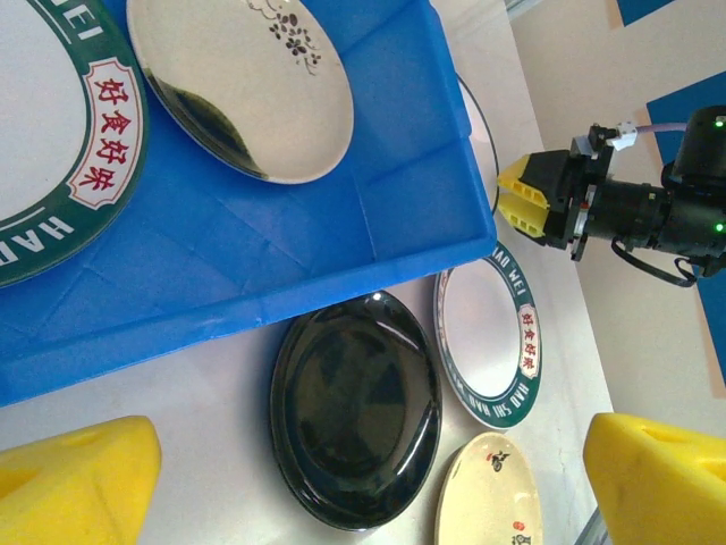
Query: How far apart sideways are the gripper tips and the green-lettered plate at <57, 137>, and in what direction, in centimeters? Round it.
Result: 13 cm to the left
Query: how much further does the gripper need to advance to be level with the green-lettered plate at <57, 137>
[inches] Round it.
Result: ~5 in
